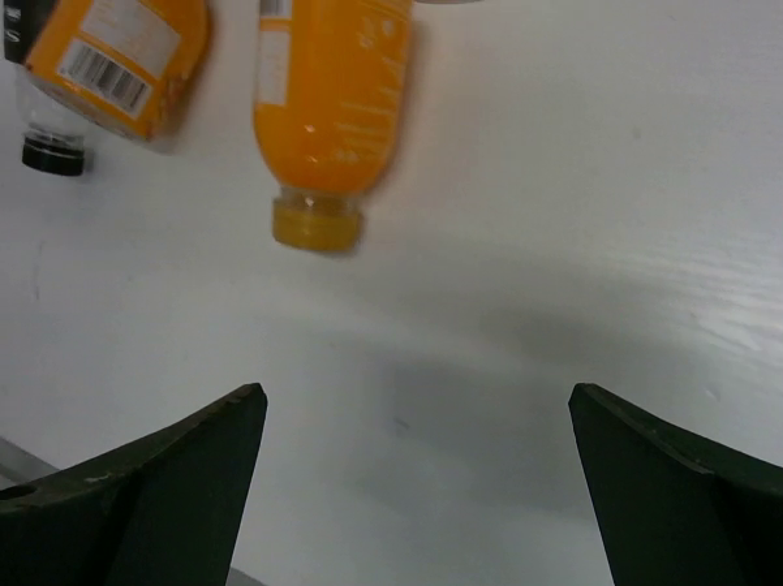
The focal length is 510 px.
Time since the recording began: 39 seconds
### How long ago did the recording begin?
39 seconds ago

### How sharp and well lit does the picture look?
The picture is rather dim and soft, with pale glare on the surface at the right.

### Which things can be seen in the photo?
There is an orange bottle with a yellowish cap, an orange item with a barcode, a clear container with a black cap, and two dark gripper fingers on a pale surface.

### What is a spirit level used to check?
It is used to check whether a surface is perfectly horizontal or vertical.

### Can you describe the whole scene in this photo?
A pale, slightly shiny surface is seen from close up, with orange packaging and bottles grouped toward the upper left. Two dark gripper fingers reach in from the bottom corners, and the surface between them is empty.

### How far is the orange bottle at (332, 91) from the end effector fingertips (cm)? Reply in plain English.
The fingertips are 12.5cm from the orange bottle at (332, 91).

